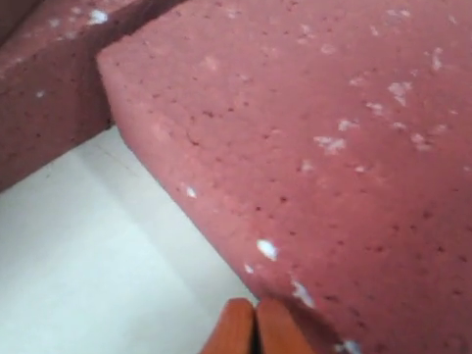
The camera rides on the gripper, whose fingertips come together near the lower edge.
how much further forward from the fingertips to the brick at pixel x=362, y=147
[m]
That'd be 0.018 metres.

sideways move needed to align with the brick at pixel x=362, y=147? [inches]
I'd say 1.1 inches to the right.

